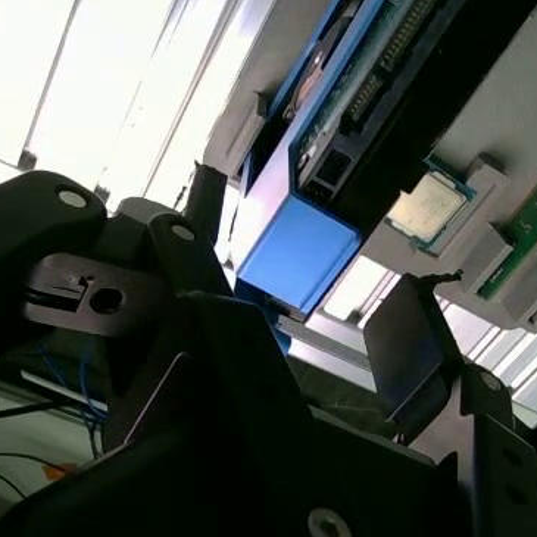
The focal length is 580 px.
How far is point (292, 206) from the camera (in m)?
0.139
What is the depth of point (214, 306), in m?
0.090
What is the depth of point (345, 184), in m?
0.139
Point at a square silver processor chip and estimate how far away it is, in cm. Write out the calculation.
Location: (422, 212)
Edges: (405, 231), (449, 181)
Size in the image = √((449 − 405)² + (231 − 181)²) = 67 px
Actual size ≈ 3.1 cm
Depth = focal length × actual size ÷ size in the image = 580 × 3.1 ÷ 67 = 26.8 cm
